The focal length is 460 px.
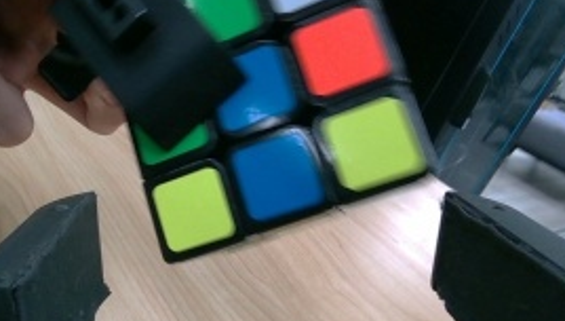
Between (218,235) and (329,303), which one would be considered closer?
(218,235)

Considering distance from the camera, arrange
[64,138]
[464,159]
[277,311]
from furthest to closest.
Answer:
[464,159], [64,138], [277,311]

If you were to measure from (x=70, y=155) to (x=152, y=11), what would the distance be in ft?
0.956

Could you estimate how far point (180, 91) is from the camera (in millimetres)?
72

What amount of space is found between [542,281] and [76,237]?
0.308ft

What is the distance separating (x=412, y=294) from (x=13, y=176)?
11.15 inches

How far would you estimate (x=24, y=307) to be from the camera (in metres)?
0.072

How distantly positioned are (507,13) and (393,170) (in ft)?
4.374

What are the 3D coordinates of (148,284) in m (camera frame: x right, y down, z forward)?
(-0.074, 0.068, 0.243)

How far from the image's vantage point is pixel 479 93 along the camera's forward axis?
139.4 centimetres

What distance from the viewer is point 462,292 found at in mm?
111

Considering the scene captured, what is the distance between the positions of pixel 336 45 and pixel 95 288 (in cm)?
8.1

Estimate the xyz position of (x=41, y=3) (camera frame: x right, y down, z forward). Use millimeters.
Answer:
(-79, -51, 144)

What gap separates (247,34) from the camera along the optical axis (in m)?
0.079

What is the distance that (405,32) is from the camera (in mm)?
1338

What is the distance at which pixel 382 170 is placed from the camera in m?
0.074

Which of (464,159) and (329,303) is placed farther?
(464,159)

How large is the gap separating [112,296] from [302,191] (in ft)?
0.616

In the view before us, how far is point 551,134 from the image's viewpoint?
259.5cm

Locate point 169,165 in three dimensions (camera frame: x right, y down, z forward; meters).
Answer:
(-0.019, 0.001, 0.076)

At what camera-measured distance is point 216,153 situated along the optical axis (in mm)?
77

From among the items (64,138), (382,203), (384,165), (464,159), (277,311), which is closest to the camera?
(384,165)
